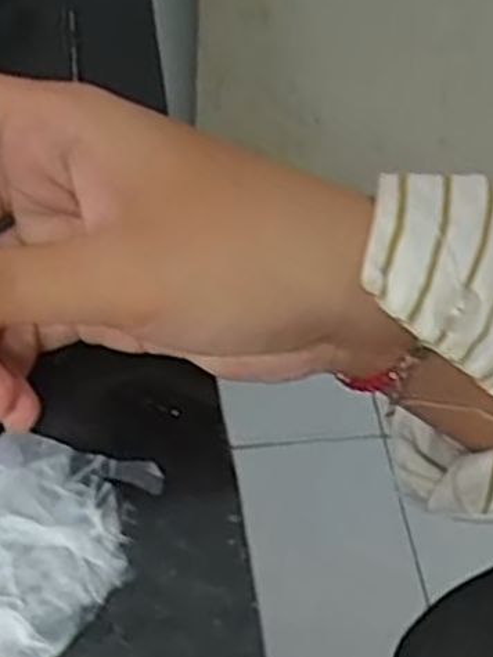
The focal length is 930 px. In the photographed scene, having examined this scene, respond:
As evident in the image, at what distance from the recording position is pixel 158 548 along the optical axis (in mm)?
216

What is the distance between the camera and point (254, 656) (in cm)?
20.2

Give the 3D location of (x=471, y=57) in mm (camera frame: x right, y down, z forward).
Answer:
(263, -317, 1121)

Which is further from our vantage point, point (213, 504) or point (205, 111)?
point (205, 111)

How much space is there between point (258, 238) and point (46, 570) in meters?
0.090

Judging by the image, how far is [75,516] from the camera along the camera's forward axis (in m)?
0.219

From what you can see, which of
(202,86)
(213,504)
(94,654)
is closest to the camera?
(94,654)

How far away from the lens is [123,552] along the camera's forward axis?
0.215 metres

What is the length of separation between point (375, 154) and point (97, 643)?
3.926 feet

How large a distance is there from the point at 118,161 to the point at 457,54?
1.002 metres

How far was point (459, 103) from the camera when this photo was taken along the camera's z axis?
126.9 centimetres

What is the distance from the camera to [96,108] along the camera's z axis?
0.213 meters

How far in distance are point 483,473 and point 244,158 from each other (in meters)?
0.123

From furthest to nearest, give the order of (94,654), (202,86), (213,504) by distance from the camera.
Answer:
(202,86), (213,504), (94,654)

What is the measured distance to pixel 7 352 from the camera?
22.3cm

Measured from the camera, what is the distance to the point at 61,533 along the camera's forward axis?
0.709 feet

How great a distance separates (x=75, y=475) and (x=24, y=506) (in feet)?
0.048

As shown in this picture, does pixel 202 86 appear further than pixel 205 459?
Yes

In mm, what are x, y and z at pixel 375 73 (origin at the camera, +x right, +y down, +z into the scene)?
(166, -328, 1226)

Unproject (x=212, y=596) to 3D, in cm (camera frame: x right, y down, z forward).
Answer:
(-0.8, 6.1, 21.0)

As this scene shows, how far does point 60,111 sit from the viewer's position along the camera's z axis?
21.0cm

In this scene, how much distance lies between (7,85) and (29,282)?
0.049 metres

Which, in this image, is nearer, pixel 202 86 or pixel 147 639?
pixel 147 639
